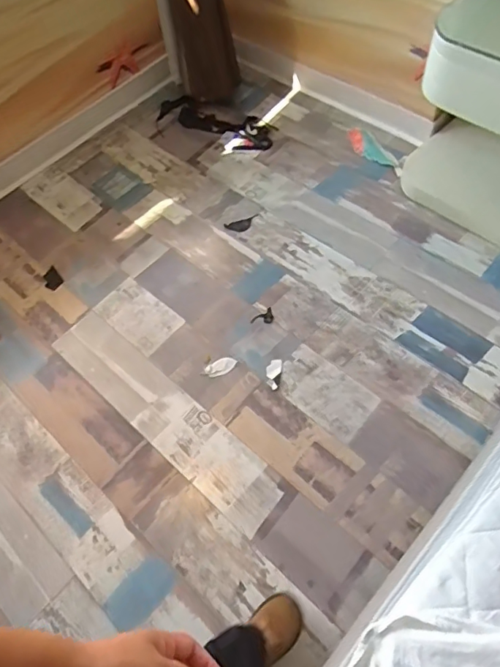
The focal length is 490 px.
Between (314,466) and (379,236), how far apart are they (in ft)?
2.436

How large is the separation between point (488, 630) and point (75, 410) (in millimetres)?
1055

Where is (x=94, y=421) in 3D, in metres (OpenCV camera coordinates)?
(-0.415, 0.235, 1.299)

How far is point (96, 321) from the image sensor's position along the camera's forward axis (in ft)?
4.801

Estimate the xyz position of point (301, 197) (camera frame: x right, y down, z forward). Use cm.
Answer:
(17.3, -45.6, 163.0)

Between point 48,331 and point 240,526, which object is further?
point 48,331

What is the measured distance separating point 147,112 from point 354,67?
784 millimetres

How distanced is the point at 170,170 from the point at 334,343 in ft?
2.881

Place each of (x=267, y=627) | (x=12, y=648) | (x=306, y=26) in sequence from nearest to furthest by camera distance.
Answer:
(x=12, y=648)
(x=267, y=627)
(x=306, y=26)

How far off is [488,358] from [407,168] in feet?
2.211

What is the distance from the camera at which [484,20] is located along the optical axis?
4.156 feet

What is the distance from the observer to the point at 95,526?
1171mm

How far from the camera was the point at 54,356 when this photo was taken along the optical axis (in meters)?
1.398

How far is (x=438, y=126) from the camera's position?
154.6 cm

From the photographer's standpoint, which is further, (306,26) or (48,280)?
(306,26)

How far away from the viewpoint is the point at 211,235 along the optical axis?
158.7 cm

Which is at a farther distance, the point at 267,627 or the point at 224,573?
the point at 224,573

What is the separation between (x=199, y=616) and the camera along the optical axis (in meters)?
1.056

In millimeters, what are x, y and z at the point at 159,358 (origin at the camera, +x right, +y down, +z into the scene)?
(-257, 72, 1384)

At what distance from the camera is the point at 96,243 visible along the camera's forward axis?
1610 mm

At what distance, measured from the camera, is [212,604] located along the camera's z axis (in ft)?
3.501

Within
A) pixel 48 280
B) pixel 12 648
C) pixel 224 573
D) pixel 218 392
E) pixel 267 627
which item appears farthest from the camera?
pixel 48 280

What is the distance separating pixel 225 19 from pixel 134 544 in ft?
5.871
